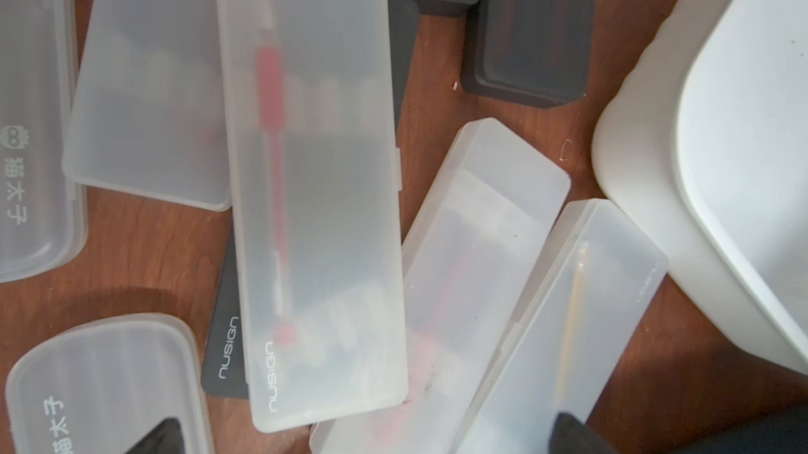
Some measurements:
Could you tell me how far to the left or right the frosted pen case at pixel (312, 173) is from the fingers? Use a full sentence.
I need to move sideways to line up with the frosted pen case at pixel (312, 173), and the move is 25 mm to the left.
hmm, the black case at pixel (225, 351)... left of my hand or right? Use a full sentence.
From the hand's current position, the black case at pixel (225, 351) is to the left.
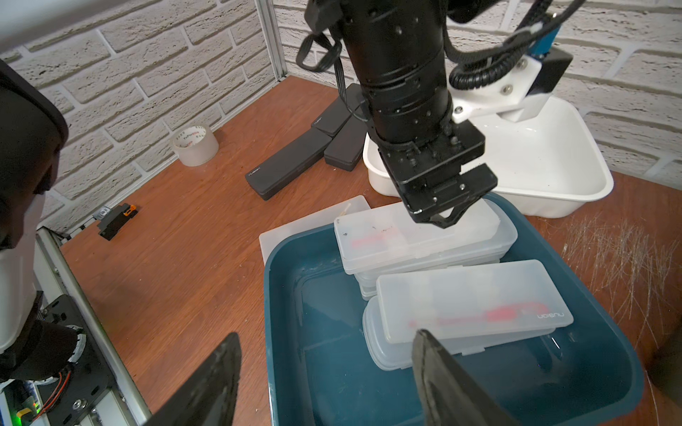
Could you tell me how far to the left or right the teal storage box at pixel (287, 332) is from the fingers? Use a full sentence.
I need to move sideways to line up with the teal storage box at pixel (287, 332), and the move is 57 mm to the left.
